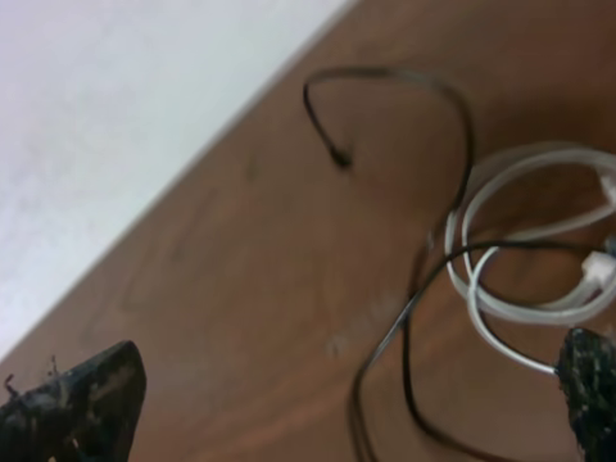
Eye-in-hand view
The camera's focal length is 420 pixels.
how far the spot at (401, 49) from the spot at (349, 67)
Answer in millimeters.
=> 56
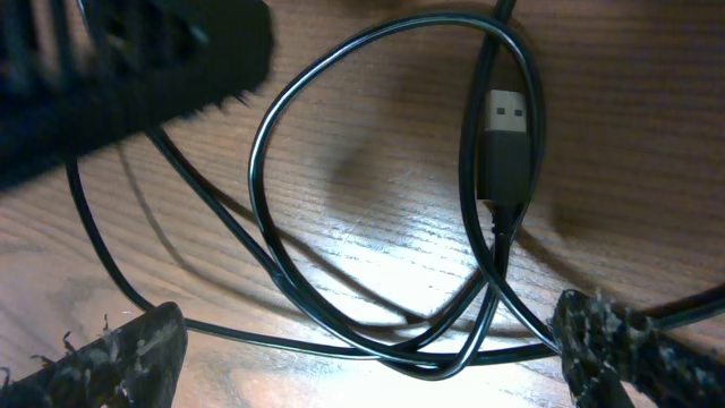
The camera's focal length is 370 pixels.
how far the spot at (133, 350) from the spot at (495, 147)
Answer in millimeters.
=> 105
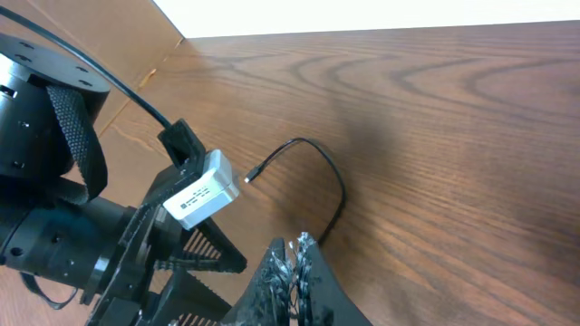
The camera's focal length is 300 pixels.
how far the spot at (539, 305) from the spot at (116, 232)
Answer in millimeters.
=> 314
